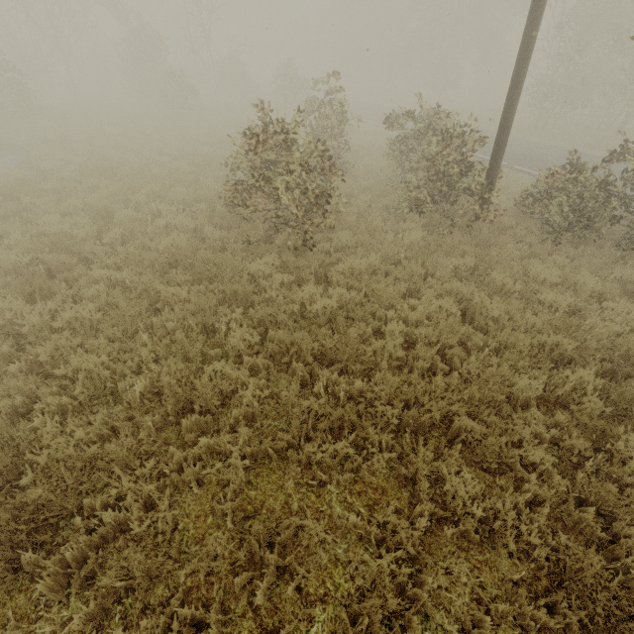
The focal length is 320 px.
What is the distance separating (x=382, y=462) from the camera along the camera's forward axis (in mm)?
3578

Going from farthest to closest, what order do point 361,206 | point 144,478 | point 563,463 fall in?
point 361,206 → point 563,463 → point 144,478

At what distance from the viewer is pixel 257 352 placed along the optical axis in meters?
5.28

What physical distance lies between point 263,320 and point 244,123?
17.7 m

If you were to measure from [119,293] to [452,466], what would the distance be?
5969 mm

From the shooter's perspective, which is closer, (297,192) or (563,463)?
(563,463)

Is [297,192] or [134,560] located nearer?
[134,560]

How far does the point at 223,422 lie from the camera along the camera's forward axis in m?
4.12

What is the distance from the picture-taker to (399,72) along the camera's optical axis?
110 ft

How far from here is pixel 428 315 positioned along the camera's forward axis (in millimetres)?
5836

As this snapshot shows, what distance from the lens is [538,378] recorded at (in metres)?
4.82

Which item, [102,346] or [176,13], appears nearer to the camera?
[102,346]

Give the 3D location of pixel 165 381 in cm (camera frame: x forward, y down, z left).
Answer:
(404, 83, 192)

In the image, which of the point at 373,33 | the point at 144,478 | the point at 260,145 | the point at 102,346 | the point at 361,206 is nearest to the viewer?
the point at 144,478

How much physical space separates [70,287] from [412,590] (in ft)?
24.7

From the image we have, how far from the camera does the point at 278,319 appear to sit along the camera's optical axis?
17.2ft

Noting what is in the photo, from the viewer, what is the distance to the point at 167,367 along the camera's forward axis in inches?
185

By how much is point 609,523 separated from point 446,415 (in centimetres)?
192

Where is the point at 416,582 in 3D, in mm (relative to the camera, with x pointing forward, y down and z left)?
(3023, 2537, -950)

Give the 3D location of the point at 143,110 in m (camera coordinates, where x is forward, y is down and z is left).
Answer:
(20.70, -13.49, 11.35)

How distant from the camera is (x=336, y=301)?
602cm

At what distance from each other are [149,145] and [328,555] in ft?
51.1
